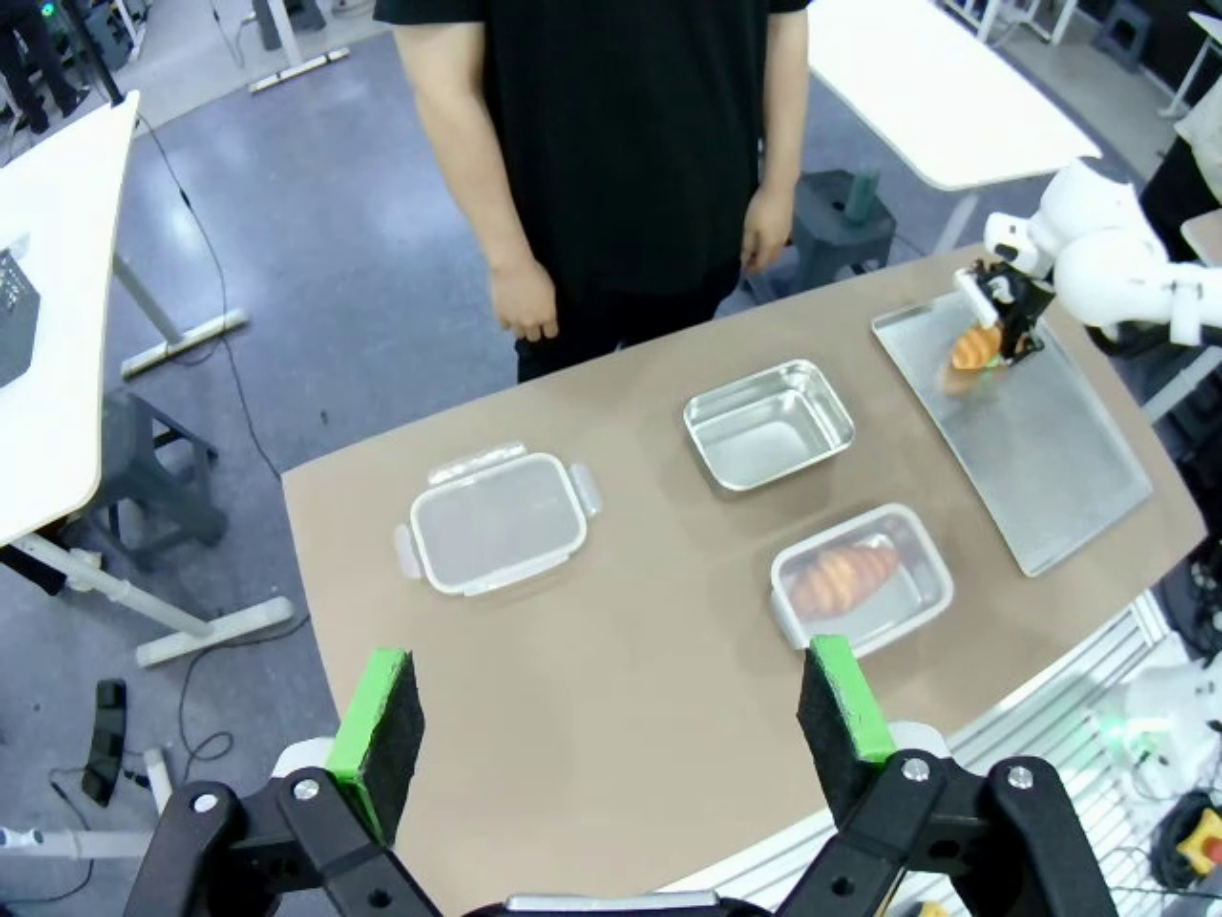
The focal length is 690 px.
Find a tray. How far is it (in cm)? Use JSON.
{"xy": [1041, 449], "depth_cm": 82.8}
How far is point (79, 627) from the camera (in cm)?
157.1
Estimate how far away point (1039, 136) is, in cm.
115.4
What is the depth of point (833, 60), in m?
1.222
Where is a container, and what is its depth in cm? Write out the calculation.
Location: (770, 425)
Edge pixels: (700, 452), (839, 398)
Apparent size = √((839 - 700)² + (452 - 398)²) = 149 px
Actual size ≈ 18.2 cm
Depth = focal length · actual size / apparent size = 690 · 18.2 / 149 = 84.3 cm
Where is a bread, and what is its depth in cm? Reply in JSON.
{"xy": [842, 577], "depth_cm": 70.6}
